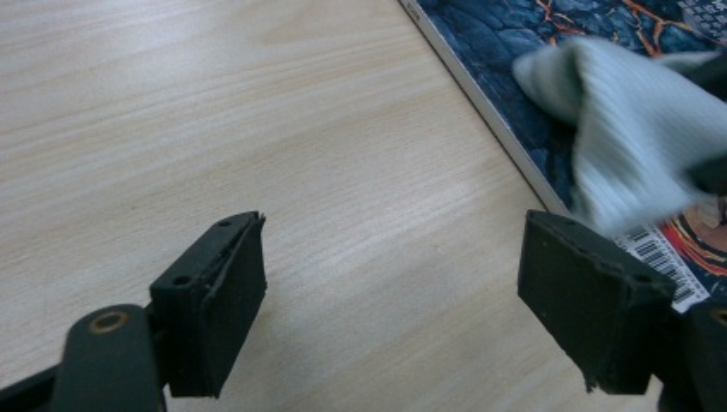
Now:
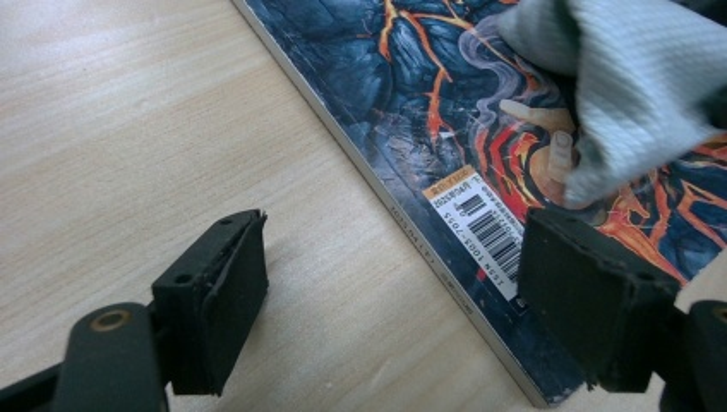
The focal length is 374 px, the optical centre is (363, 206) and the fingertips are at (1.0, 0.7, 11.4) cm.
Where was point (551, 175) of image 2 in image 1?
[701, 220]
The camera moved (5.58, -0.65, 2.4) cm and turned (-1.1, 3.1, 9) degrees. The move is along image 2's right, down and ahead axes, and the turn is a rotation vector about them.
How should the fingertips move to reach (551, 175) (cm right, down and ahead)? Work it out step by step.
Same point in image 1: (701, 220)
Lens distortion: small
With the camera's turn undone = (701, 220) rotated by (1.1, -3.1, -9) degrees = (664, 163)
Parallax in x = 664 - 551 = 113 px
Pixels from centre = 664 - 363 = 301 px
Depth = (focal length · move right - pixels from centre · move ahead) / parallax = (374 · 5.58 - 301 · 2.4) / 113 = (2086.92 - 722.4) / 113 = 1364.52 / 113 = 12.1 cm
Right of the camera = (x - centre x) · depth / focal length = (551 - 363) · 12.1 / 374 = 6.1 cm
Down from the camera = (y - centre y) · depth / focal length = (175 - 206) · 12.1 / 374 = -1.0 cm
From the fingertips = (right, down, depth) - fingertips = (6.1, -1.0, 12.1) - (1.0, 0.7, 11.4) = (5.1, -1.7, 0.7) cm
Between the fingers? no
